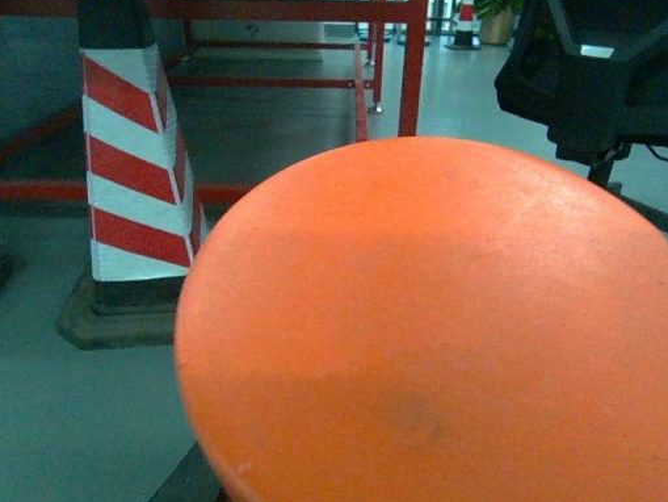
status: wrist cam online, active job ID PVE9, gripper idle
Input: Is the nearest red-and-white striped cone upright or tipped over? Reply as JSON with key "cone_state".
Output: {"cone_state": "upright"}
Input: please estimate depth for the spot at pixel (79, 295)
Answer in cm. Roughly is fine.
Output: Estimated at 110 cm.
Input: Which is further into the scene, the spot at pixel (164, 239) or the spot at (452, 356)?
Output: the spot at pixel (164, 239)
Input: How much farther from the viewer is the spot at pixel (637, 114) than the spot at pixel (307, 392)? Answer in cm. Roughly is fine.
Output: That's about 92 cm.
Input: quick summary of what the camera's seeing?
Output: A smooth orange rounded surface fills the foreground, with a striped traffic cone, a red metal frame and part of a black chair behind it on a grey floor.
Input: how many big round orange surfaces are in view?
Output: just one
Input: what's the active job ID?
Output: PVE9
